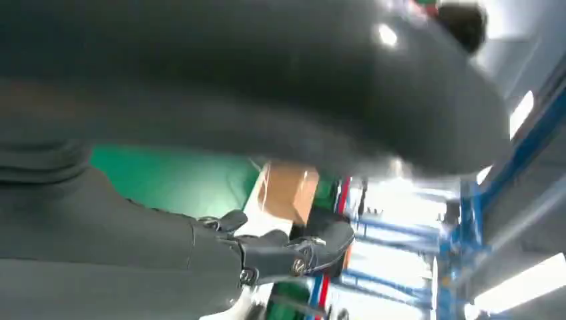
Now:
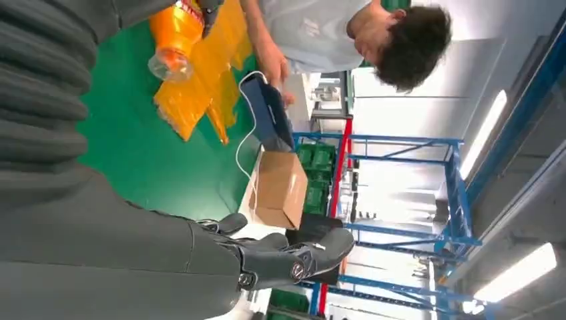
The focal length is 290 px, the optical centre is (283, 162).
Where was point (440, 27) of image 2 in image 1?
[475, 27]
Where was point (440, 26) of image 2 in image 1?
[476, 26]
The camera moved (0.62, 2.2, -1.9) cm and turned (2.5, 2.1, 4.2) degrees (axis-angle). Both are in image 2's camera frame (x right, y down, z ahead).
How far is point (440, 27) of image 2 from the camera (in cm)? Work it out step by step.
In image 1: (475, 27)
Lens distortion: small
With the camera's turn undone = (475, 27) rotated by (-2.5, -2.1, -4.2) degrees = (447, 32)
Disparity in x = 447 - 440 = 7 px, too small to triangulate
Depth by eye ≈ 68.5 cm
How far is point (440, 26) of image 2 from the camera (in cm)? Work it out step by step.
In image 1: (476, 26)
Lens distortion: small
With the camera's turn undone = (476, 26) rotated by (-2.5, -2.1, -4.2) degrees = (448, 31)
Disparity in x = 448 - 440 = 8 px, too small to triangulate
Depth by eye ≈ 68.5 cm
